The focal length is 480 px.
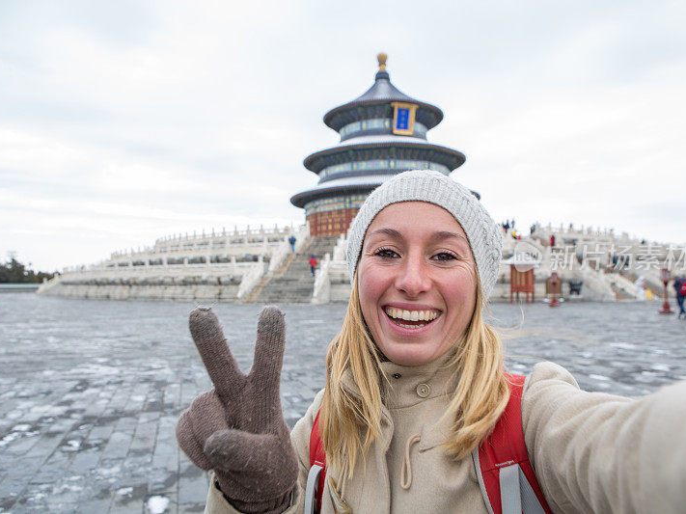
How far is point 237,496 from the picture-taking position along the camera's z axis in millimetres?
1345

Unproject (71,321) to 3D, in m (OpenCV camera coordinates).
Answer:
(-8.56, 2.04, 15.27)

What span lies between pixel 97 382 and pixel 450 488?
20.8 feet

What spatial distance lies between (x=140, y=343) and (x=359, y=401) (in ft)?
30.7

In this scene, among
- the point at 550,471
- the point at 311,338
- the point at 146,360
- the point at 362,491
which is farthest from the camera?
the point at 311,338

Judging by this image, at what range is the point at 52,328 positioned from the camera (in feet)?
43.7

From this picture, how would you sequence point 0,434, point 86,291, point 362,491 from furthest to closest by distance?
point 86,291, point 0,434, point 362,491

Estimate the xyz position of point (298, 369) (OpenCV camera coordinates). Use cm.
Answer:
(-64, 163, 699)

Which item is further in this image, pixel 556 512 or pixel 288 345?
pixel 288 345

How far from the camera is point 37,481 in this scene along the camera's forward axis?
3.43m

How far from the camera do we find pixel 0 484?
3.39m

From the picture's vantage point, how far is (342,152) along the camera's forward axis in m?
35.6

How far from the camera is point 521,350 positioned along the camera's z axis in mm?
8361

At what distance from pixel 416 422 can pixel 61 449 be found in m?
3.81

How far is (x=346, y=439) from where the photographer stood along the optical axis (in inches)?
59.5

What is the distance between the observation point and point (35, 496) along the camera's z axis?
3.22m

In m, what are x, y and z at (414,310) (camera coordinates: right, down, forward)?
(0.23, 0.17, 1.53)

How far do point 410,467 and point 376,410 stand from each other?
0.62ft

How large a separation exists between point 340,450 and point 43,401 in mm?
5332

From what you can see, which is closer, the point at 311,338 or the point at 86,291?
the point at 311,338

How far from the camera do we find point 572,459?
1.08m

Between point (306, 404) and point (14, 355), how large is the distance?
21.7 feet
